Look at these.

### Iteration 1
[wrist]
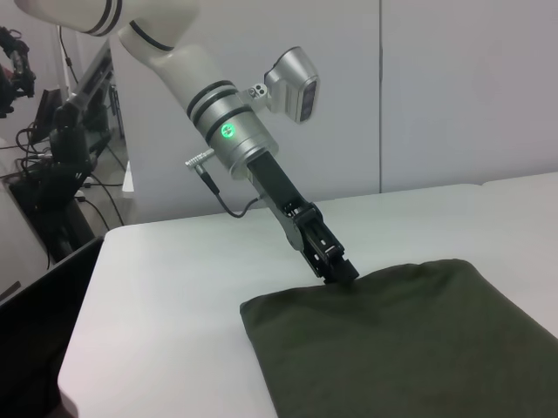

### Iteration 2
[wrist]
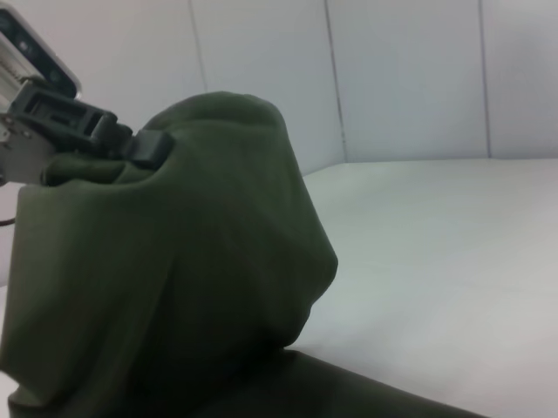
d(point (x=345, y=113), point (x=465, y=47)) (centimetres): 32.6
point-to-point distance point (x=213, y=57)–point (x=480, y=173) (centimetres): 54.9
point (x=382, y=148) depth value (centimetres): 122.7
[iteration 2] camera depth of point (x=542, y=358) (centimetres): 38.5
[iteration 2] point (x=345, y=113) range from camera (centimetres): 126.7
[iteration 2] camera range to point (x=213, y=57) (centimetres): 102.5
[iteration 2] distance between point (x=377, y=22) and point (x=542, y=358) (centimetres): 90.9
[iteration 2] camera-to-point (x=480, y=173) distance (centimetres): 96.9
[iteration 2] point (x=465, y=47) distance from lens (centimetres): 102.3
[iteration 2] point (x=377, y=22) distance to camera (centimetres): 113.7
